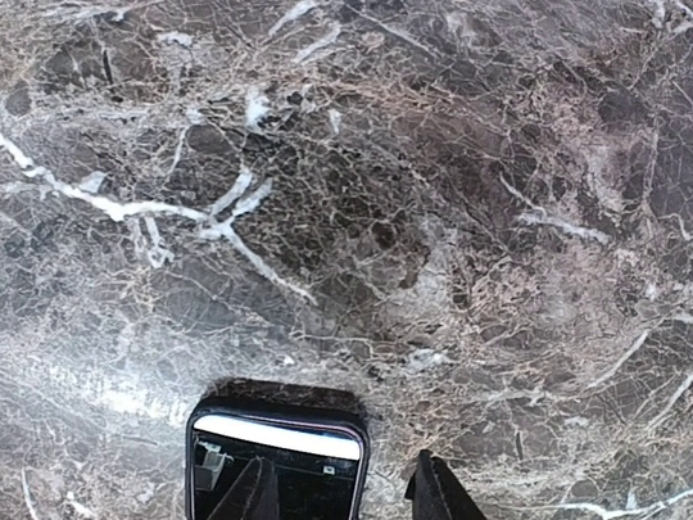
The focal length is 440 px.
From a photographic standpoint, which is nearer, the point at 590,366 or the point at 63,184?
the point at 63,184

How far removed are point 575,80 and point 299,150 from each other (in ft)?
0.406

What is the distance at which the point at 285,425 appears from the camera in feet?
0.530

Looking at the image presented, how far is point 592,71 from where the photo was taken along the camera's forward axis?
0.164m

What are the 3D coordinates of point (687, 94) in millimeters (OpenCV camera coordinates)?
(174, -84, 167)

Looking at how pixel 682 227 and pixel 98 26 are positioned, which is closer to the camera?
pixel 98 26

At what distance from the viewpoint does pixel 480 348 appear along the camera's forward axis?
0.176 m

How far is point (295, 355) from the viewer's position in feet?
0.564

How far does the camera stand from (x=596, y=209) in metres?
0.171

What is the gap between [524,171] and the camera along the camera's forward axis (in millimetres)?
168

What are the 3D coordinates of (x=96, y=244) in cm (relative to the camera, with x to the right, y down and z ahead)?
(-10.3, -0.6, 16.2)

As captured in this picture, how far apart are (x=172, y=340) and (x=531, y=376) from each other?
6.09 inches

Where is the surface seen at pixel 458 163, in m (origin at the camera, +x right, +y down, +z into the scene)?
(0.044, -0.038, 0.166)

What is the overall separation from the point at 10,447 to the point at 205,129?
194 millimetres

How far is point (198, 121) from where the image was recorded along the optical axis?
0.521ft

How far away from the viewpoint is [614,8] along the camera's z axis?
16.0cm

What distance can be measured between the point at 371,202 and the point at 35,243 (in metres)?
0.147

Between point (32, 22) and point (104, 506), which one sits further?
point (104, 506)

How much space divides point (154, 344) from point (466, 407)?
0.442 ft

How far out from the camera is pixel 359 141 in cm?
16.3

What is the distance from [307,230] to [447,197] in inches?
2.19
